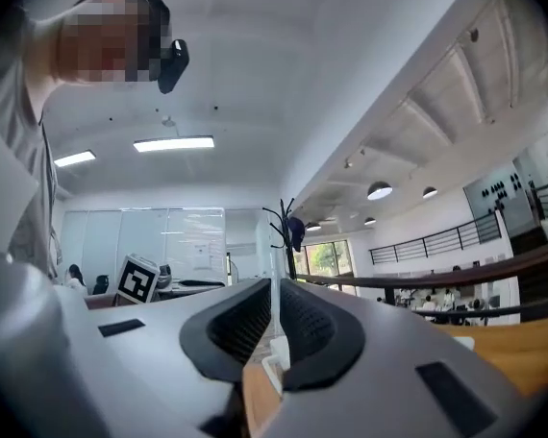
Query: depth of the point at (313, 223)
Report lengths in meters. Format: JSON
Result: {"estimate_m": 4.781}
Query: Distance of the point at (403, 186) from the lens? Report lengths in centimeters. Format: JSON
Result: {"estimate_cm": 414.1}
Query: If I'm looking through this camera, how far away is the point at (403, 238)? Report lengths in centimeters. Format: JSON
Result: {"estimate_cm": 462.6}
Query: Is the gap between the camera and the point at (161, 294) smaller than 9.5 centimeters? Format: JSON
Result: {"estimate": false}
